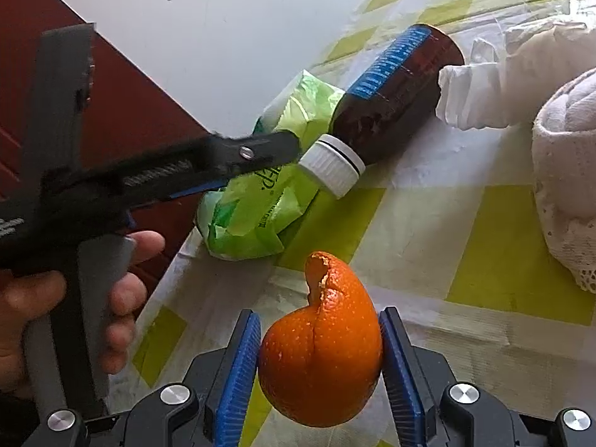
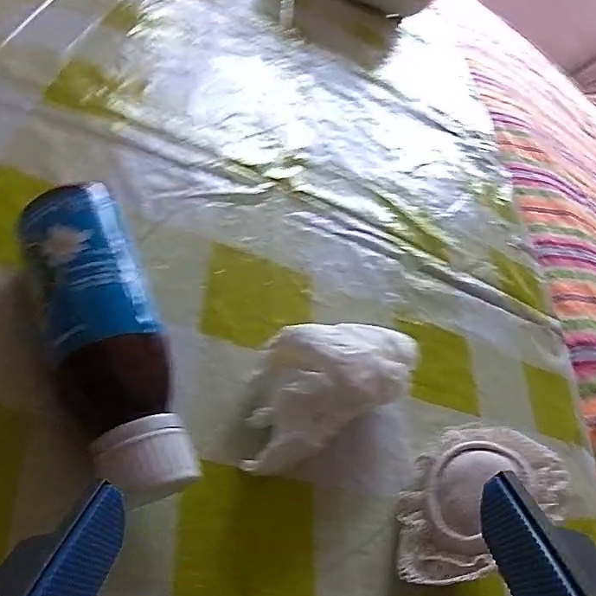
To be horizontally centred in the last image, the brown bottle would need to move right.
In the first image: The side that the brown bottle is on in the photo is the right.
